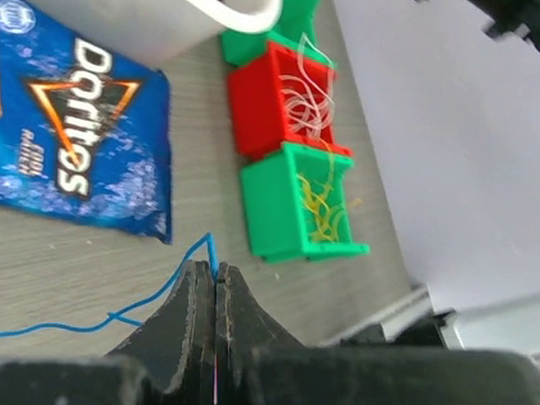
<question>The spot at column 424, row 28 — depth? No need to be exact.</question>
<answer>87cm</answer>
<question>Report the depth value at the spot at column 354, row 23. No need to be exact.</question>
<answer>94cm</answer>
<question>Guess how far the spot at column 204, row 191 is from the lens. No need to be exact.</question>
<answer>53cm</answer>
